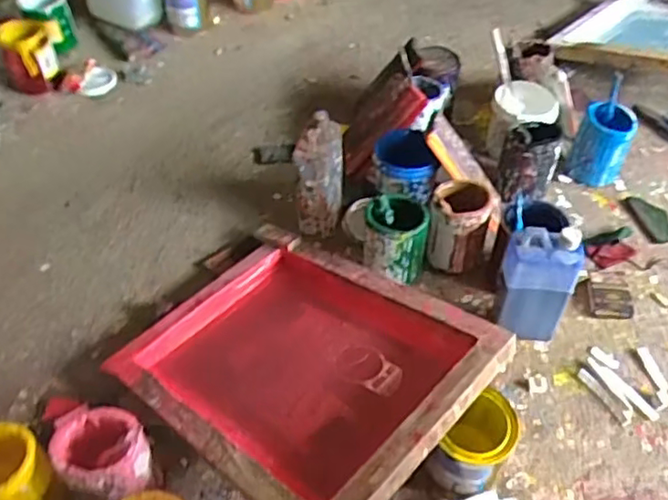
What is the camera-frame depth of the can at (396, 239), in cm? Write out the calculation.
Edge pixels: (398, 194), (398, 282)
Real span across the line of sight ~ 14.7 cm
Apparent span = 282 - 194 = 88 px
Focal length ~ 630 px
Distance = focal length * real span / apparent span = 630 * 14.7 / 88 = 105.2 cm
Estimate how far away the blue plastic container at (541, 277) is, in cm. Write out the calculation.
Edge pixels: (539, 227), (539, 341)
Real span across the line of sight ~ 17.2 cm
Apparent span = 341 - 227 = 114 px
Distance = focal length * real span / apparent span = 630 * 17.2 / 114 = 95.1 cm
